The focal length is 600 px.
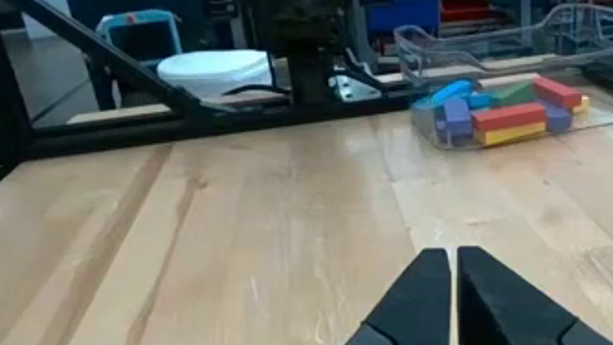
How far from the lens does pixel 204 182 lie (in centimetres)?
62.2

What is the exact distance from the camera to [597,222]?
43.1 centimetres

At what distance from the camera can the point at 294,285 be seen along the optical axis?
16.75 inches

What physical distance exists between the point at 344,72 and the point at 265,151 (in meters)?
0.18

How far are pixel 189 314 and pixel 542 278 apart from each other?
237mm

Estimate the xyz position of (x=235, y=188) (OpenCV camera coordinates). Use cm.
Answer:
(-6.6, 1.5, 60.0)

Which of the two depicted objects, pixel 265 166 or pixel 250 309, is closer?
pixel 250 309

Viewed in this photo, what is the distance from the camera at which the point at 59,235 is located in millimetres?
560

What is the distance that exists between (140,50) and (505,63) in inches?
88.83

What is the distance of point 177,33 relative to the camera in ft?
8.64

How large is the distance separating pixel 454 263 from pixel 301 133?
1.174 ft

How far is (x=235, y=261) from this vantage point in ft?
1.54

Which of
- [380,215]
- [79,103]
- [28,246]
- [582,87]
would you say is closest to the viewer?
[380,215]

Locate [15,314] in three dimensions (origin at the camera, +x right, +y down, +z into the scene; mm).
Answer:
(-200, 99, 449)

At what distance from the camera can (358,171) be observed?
588mm

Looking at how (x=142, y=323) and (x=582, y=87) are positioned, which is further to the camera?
(x=582, y=87)

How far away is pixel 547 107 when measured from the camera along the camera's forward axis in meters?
0.60

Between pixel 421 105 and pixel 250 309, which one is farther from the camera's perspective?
pixel 421 105

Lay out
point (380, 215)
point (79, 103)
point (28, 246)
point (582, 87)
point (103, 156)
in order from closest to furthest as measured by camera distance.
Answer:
1. point (380, 215)
2. point (28, 246)
3. point (582, 87)
4. point (103, 156)
5. point (79, 103)

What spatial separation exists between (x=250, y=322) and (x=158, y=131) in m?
0.42

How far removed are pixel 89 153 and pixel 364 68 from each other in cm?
35.6

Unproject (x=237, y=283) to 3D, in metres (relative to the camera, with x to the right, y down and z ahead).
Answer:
(-0.047, 0.079, 0.440)

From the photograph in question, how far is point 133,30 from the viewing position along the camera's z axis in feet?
8.61
